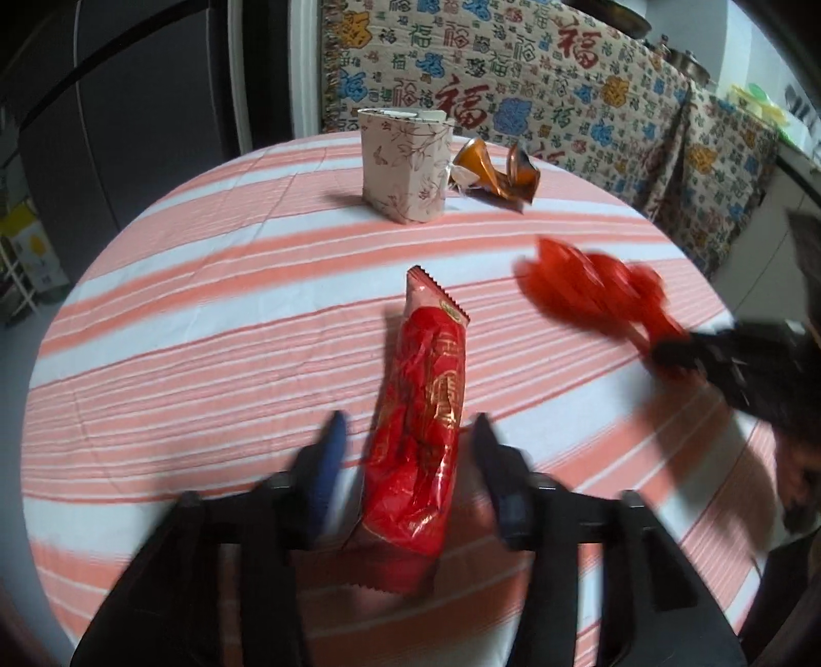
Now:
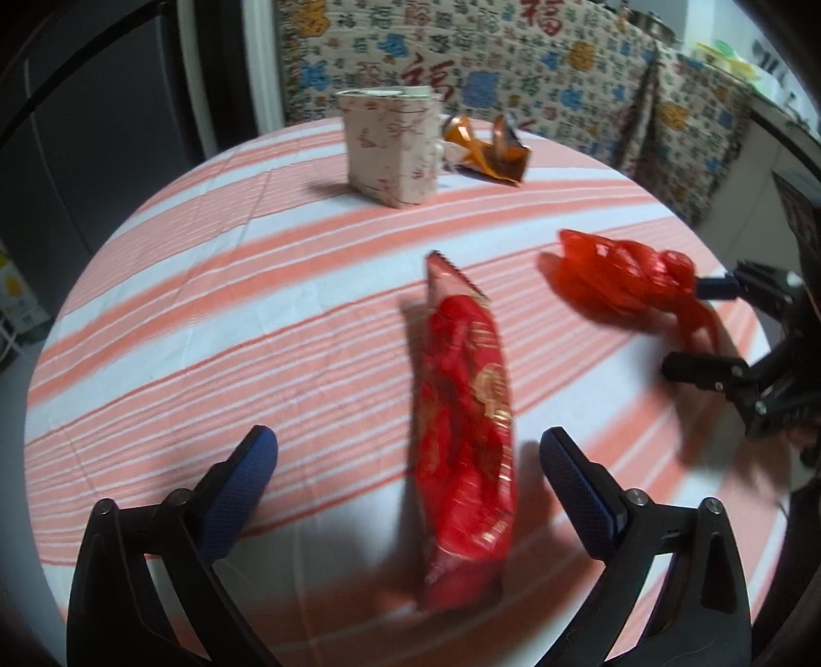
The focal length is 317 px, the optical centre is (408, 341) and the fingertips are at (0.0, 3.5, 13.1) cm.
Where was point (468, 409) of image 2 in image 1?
[419, 409]
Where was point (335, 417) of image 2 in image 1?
[307, 403]
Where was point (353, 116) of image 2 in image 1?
[369, 133]
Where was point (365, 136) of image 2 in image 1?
[379, 154]
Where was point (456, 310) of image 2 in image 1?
[426, 320]
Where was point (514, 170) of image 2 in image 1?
[524, 198]
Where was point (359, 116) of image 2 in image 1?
[375, 134]
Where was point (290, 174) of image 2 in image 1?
[312, 181]
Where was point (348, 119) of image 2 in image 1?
[365, 136]
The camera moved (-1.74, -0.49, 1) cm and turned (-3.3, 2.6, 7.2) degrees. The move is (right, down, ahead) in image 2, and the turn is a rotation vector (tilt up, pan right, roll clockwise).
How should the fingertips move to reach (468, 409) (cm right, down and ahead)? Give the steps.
Match in image 1: (419, 409)
Lens distortion: small
Corrected for the turn = (419, 409) rotated by (3.3, -2.6, -7.2) degrees = (412, 389)
Disparity in x = 412 - 468 = -56 px
Pixels from centre = 412 - 408 = 4 px
Depth = (focal length · move right - pixels from centre · move ahead) / disparity = (317 · (-1.74) - 4 · 1) / (-56) = (-551.58 - 4) / (-56) = -555.58 / (-56) = 9.9 cm
Right of the camera = (x - centre x) · depth / focal length = (468 - 408) · 9.9 / 317 = 1.9 cm
Down from the camera = (y - centre y) · depth / focal length = (409 - 341) · 9.9 / 317 = 2.1 cm
From the fingertips = (right, down, depth) - fingertips = (1.9, 2.1, 9.9) - (0.0, 3.5, 13.1) = (1.9, -1.4, -3.2) cm
If I closed now, would that point be between the fingertips? no
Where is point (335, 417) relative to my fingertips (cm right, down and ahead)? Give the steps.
Match in image 1: (307, 403)
Lens distortion: small
Corrected for the turn = (307, 403) rotated by (3.3, -2.6, -7.2) degrees = (300, 398)
Disparity in x = 300 - 335 = -35 px
Pixels from centre = 300 - 408 = -108 px
Depth = (focal length · move right - pixels from centre · move ahead) / disparity = (317 · (-1.74) - (-108) · 1) / (-35) = (-551.58 - (-108)) / (-35) = -443.58 / (-35) = 12.7 cm
Right of the camera ≈ -3.0 cm
Down from the camera ≈ 3.2 cm
From the fingertips = (right, down, depth) - fingertips = (-3.0, 3.2, 12.7) - (0.0, 3.5, 13.1) = (-3.0, -0.3, -0.4) cm
If I closed now, would that point be between the fingertips? maybe
